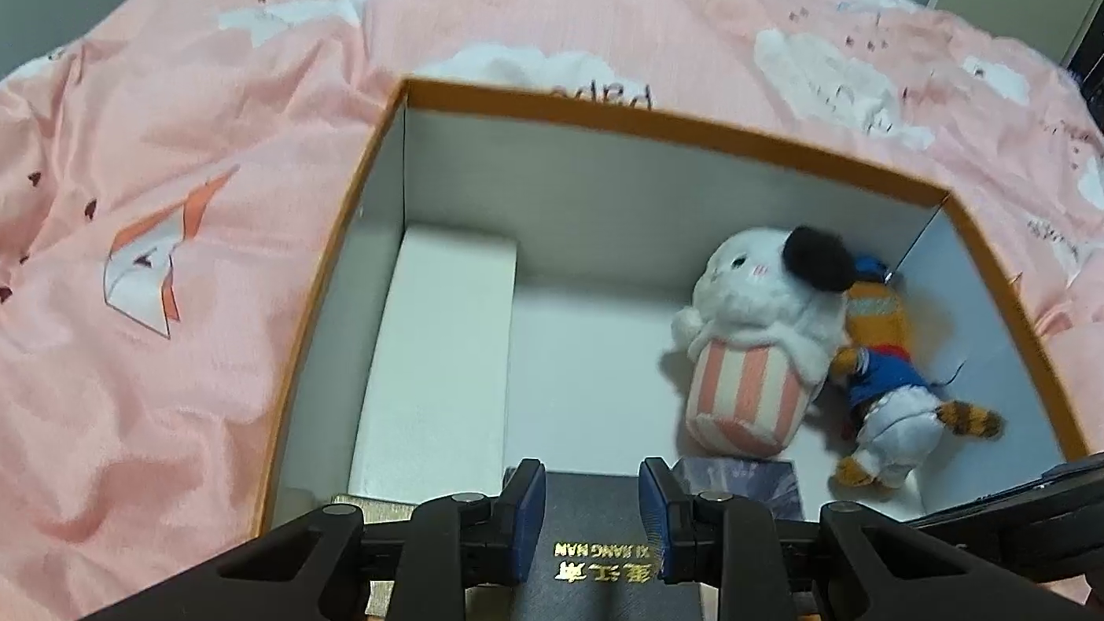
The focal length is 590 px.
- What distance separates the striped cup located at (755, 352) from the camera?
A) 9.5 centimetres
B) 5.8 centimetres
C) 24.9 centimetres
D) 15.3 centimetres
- C
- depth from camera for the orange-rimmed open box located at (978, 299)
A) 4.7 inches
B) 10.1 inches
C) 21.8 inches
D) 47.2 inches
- B
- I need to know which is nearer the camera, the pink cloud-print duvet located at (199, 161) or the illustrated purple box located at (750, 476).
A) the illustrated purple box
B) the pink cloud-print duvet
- A
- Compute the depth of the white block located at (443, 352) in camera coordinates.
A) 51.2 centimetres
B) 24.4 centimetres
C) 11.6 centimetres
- B
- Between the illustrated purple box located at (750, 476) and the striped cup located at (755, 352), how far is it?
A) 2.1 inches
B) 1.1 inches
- A
